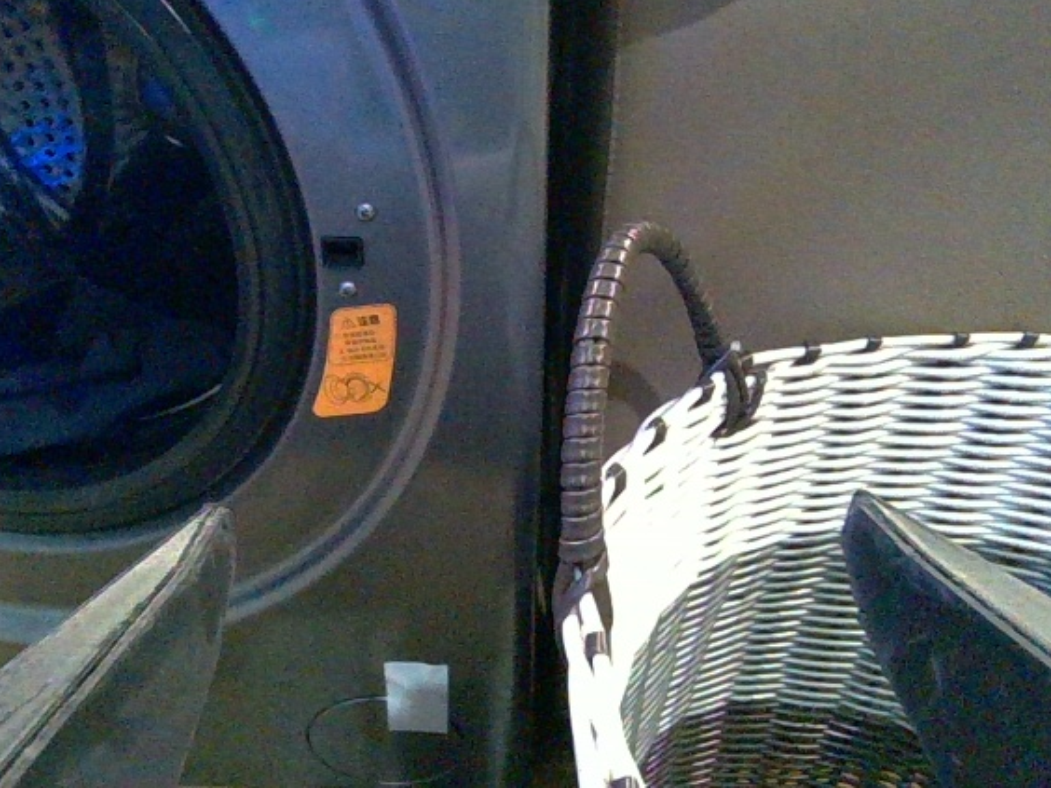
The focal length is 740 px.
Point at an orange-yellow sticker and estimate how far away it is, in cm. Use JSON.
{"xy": [356, 360], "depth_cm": 35.5}
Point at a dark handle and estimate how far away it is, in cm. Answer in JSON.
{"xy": [599, 360], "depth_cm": 20.5}
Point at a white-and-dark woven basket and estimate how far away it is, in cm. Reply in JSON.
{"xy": [833, 489], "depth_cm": 37.9}
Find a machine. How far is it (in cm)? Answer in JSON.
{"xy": [459, 118], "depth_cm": 29.4}
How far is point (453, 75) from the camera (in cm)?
28.5
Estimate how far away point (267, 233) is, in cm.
32.7
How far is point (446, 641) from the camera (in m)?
0.447
